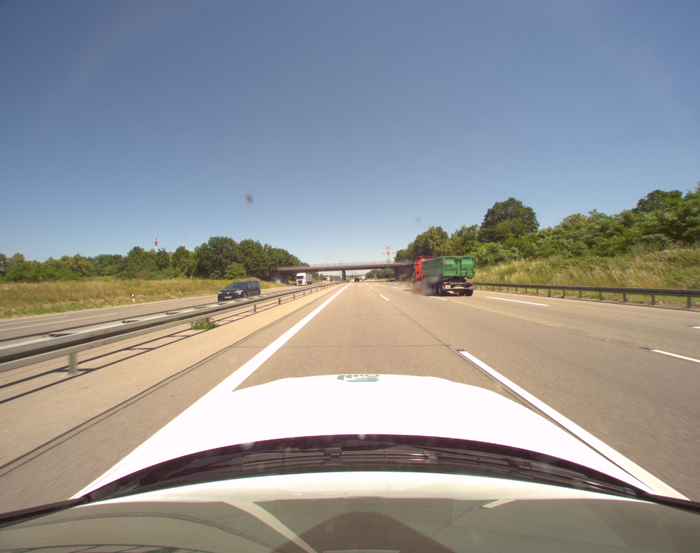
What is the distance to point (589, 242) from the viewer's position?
3324 centimetres

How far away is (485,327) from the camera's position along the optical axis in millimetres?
7660

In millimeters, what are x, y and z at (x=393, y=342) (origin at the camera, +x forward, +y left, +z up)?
(6144, -893, -1557)

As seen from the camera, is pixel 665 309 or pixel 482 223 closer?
pixel 665 309

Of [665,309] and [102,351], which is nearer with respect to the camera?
[102,351]

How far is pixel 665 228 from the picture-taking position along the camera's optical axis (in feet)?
70.9

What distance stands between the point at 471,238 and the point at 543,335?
242ft

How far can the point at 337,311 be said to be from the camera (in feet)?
39.8

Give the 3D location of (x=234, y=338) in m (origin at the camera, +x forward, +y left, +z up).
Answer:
(6.86, 3.16, -1.63)

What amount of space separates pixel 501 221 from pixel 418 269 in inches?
2138

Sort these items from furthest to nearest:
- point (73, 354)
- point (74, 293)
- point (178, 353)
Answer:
1. point (74, 293)
2. point (178, 353)
3. point (73, 354)

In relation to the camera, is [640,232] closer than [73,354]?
No

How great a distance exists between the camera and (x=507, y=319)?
29.5 feet

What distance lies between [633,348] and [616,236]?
107 feet

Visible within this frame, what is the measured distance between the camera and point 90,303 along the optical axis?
83.5ft

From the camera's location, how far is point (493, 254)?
42017 millimetres

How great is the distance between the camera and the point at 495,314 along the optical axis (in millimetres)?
10223

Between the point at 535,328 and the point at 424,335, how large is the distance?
11.3 feet

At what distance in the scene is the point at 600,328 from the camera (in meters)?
7.37

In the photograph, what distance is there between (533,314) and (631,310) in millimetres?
4645

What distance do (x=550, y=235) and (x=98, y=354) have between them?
45059mm

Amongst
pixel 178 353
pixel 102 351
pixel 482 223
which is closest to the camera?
pixel 178 353

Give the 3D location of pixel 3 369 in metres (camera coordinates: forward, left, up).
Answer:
(3.30, 4.42, -1.17)
